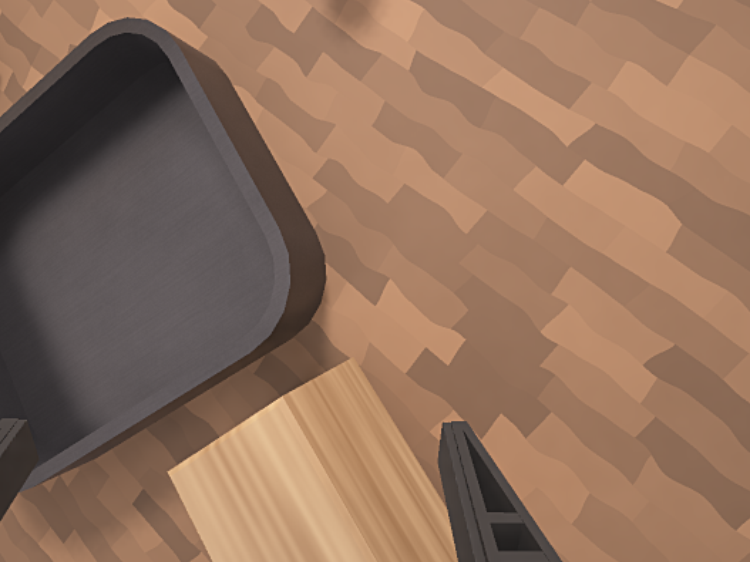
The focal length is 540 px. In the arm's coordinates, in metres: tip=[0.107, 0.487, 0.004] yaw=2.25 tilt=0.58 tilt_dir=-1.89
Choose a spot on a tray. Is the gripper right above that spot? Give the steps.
Tray: at (104, 251)
Where the gripper would land: (276, 415)
Error right in the picture ~ -0.101 m
Error up in the picture ~ 0.039 m
Picture right, in the arm's axes = (cos(yaw), sin(yaw)) = (cos(2.25), sin(2.25)) = (-0.628, 0.778)
Picture up, in the arm's axes = (-sin(yaw), cos(yaw)) = (-0.778, -0.628)
Move = error right * picture right + error up * picture up = -0.101 * (-0.628, 0.778) + 0.039 * (-0.778, -0.628) = (0.033, -0.103) m
Goal = tip + move = (0.107, 0.487) + (0.033, -0.103) = (0.140, 0.384) m
Distance to move = sqrt(0.033**2 + (-0.103)**2) = 0.108 m
Lined up (within 0.02 m)? 0.108 >= 0.02, so no
